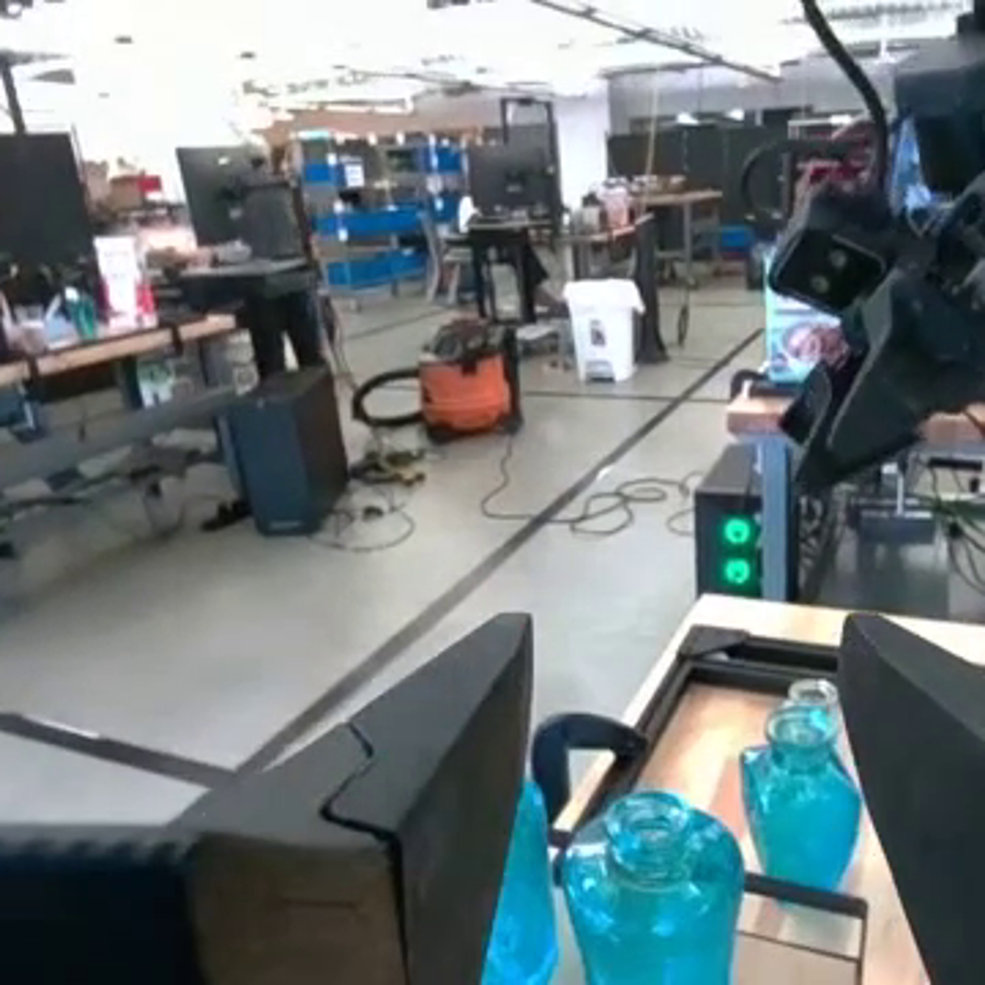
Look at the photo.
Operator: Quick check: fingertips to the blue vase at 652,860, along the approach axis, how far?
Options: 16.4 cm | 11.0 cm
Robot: 16.4 cm
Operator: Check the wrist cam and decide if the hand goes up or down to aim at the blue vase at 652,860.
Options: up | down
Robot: down
